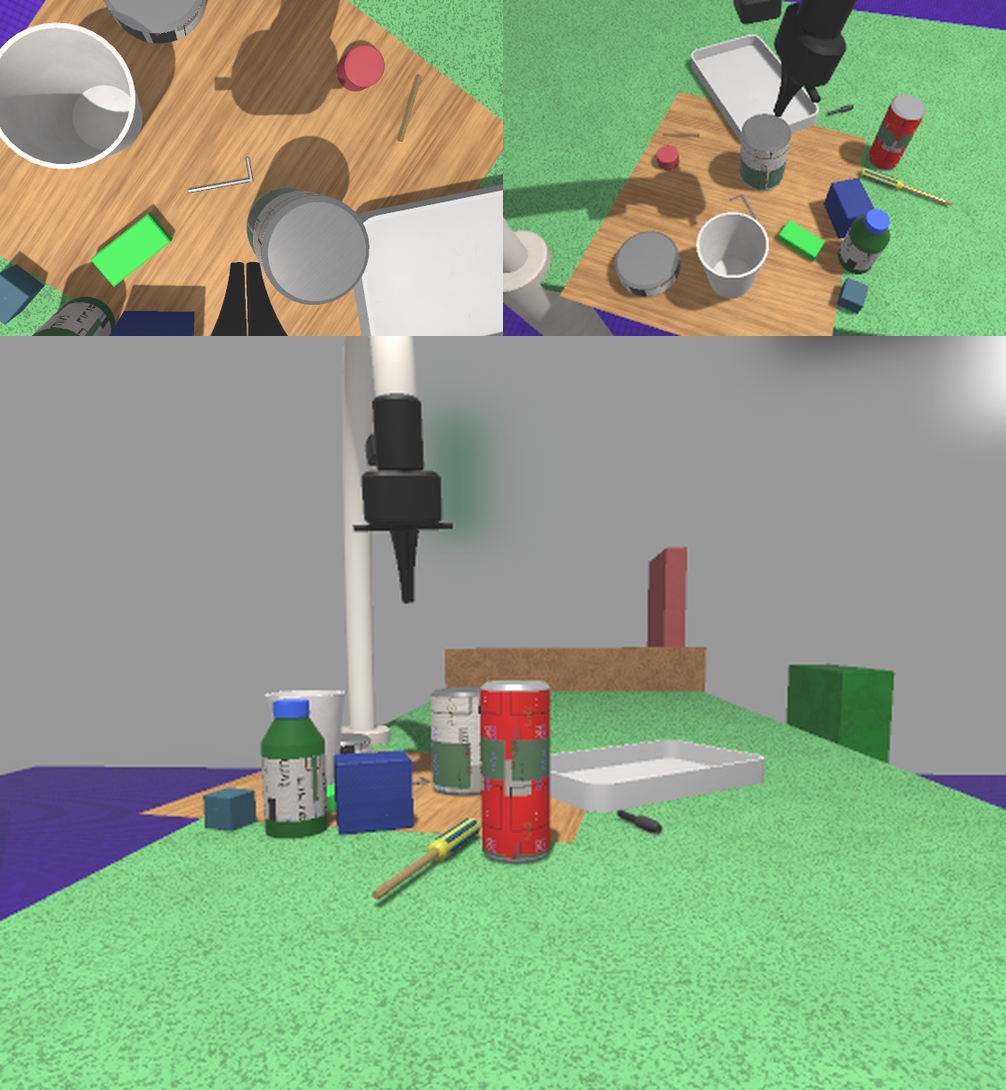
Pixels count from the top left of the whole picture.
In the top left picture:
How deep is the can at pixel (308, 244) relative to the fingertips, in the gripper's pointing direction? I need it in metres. 0.094
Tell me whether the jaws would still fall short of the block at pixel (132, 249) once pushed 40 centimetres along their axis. Nope.
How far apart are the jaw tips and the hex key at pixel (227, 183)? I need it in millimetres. 202
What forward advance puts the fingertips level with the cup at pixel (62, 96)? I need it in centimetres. 18.3
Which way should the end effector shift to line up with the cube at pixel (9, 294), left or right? left
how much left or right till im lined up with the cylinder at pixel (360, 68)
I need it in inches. right 4.1
